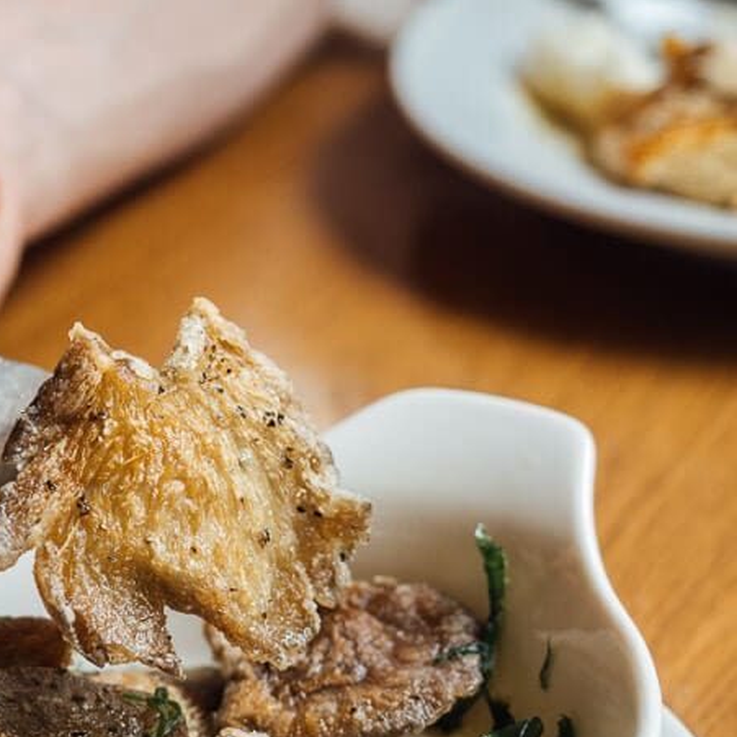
The spot at (678, 657) is how far from the camera, in millimeters? Leave out the unit.

496

The fried mushroom at pixel (177, 499) to the spot at (641, 139), how far, in millimeters? Leave out the unit.

279

How much is the distance from the spot at (268, 495) to the spot at (383, 432), in millimeters? Leave out the unit.

60

From the camera's point of view, how much farther is the spot at (383, 432) than the fried mushroom at pixel (177, 499), in millimeters? Leave out the unit.

62

Work out whether the spot at (268, 495) or the spot at (641, 139) is the more distant one.

spot at (641, 139)

